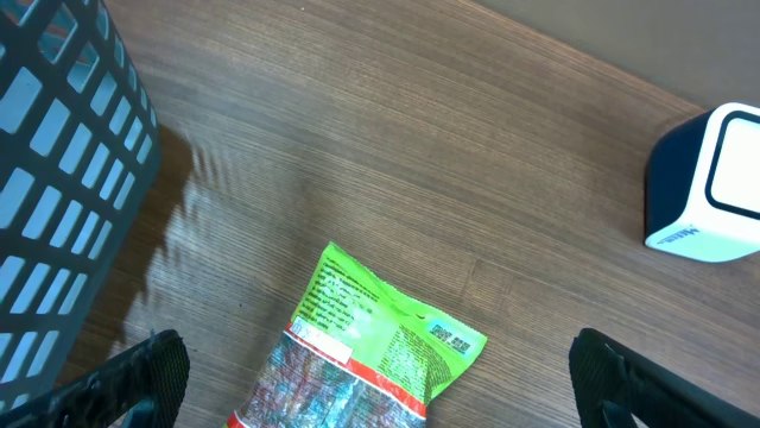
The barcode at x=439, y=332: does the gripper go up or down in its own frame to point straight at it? down
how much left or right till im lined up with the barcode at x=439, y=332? 1.8 inches to the right
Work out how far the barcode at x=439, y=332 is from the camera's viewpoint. 11.4 inches
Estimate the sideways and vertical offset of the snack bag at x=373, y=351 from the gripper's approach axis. 0.2 inches to the left, then 5.2 inches down
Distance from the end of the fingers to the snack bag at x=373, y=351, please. 7.3 inches
